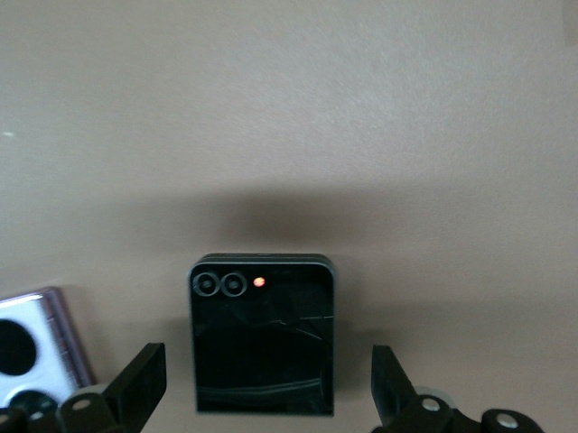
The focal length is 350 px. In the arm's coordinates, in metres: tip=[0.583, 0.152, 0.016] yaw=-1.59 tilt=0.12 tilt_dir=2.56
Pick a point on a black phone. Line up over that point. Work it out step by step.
Black phone: at (264, 307)
Spot straight below the gripper: (272, 342)
Offset right in the image ≈ -0.003 m
Offset up in the image ≈ 0.019 m
Image right, in the arm's axes = (cos(yaw), sin(yaw)) = (cos(-1.59), sin(-1.59)) = (-0.019, -1.000)
Image up, in the arm's axes = (-sin(yaw), cos(yaw)) = (1.000, -0.019)
Move = offset right × image right + offset up × image up = -0.003 × (-0.019, -1.000) + 0.019 × (1.000, -0.019) = (0.019, 0.003) m
New position = tip + move = (0.583, 0.152) + (0.019, 0.003) = (0.602, 0.155) m
Length of the move = √(0.019² + 0.003²) = 0.019 m
Lined up before moving (within 0.02 m)? 0.019 < 0.02, so yes
